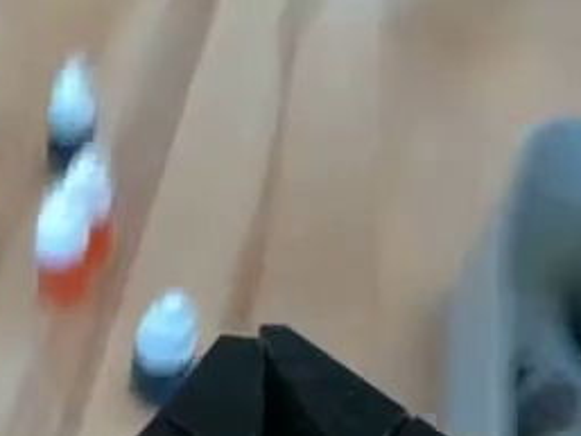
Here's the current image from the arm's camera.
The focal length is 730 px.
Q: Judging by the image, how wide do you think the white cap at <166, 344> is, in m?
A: 0.018 m
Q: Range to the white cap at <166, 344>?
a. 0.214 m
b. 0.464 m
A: a
